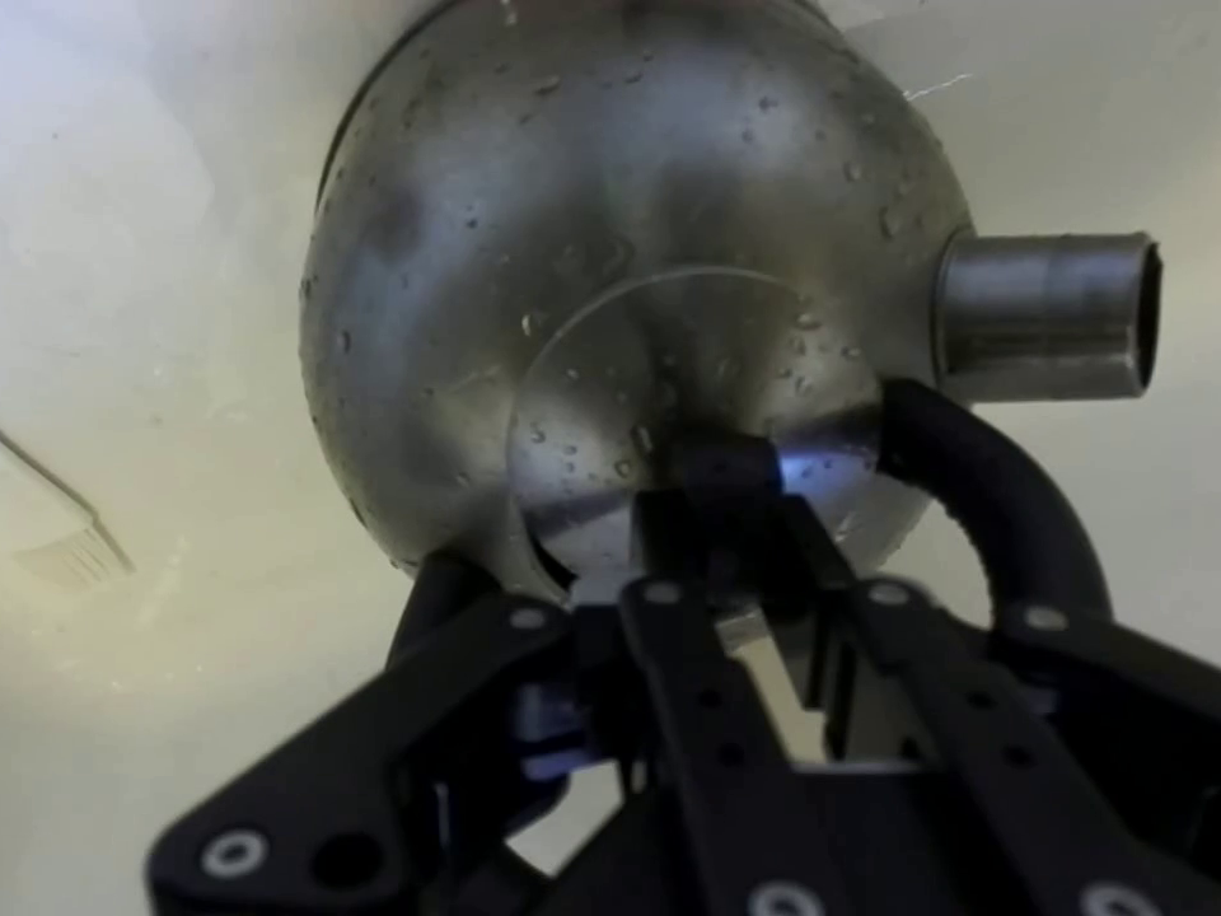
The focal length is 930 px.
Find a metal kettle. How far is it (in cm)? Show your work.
Position in the image: (645, 246)
Edge pixels: (303, 297), (1156, 297)
Size in the image = 1156 − 303 = 853 px
Real size ≈ 17.0 cm
Distance = focal length × real size / size in the image = 930 × 17.0 / 853 = 18.5 cm
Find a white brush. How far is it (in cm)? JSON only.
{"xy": [40, 526], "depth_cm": 35.3}
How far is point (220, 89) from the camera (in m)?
0.268
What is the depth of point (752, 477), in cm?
15.5
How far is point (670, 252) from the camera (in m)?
0.169
